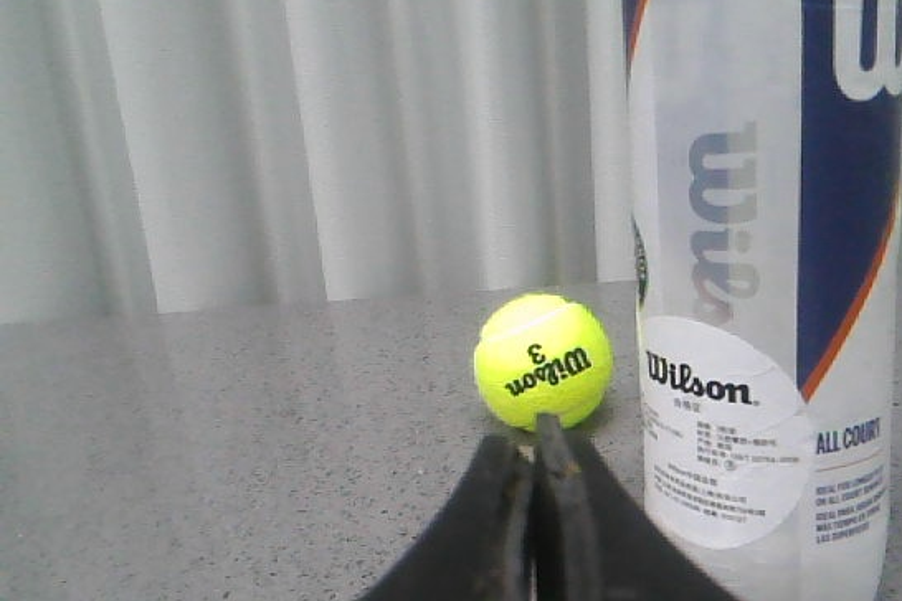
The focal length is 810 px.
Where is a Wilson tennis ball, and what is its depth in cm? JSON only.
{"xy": [544, 360], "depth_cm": 37.4}
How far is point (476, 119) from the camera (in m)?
0.642
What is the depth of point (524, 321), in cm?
38.7
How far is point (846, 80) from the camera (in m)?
0.197
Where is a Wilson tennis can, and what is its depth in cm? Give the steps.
Position in the image: (769, 273)
Edge pixels: (638, 292), (894, 292)
Size in the image = 894 - 638 = 256 px
True size ~ 6.9 cm
Distance from the camera = focal length * true size / size in the image = 810 * 6.9 / 256 = 21.8 cm
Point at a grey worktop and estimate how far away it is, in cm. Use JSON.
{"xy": [250, 489], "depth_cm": 37.4}
